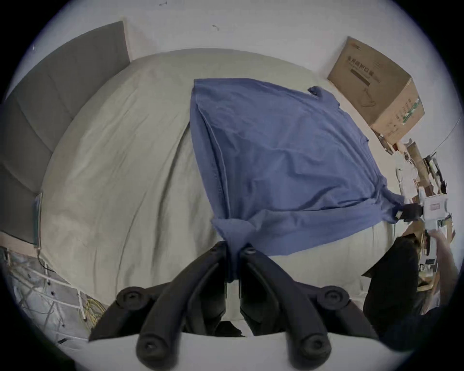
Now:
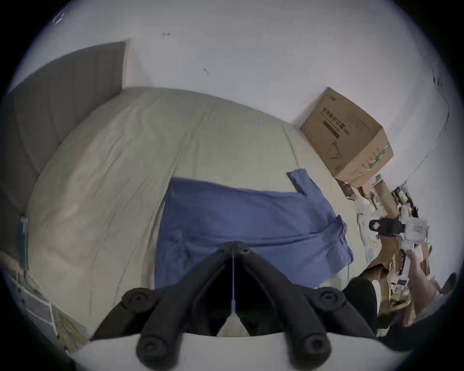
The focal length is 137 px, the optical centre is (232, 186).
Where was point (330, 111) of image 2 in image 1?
[355, 59]
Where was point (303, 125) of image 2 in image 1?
[330, 74]
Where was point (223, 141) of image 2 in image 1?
[248, 78]
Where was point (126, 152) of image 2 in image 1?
[141, 98]
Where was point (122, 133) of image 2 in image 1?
[136, 87]
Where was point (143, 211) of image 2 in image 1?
[160, 141]
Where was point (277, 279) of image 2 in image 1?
on the gripper
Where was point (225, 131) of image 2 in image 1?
[248, 71]
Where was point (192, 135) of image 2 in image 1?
[213, 75]
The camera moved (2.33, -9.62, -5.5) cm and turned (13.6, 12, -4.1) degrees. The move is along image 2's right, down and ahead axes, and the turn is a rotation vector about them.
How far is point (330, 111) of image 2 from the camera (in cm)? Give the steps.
Same point in image 1: (355, 59)
Lens distortion: too large to triangulate
Depth by eye: about 79.0 cm
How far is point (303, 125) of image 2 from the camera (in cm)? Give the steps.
Same point in image 1: (330, 74)
Lens distortion: too large to triangulate
Depth by eye: about 107.1 cm
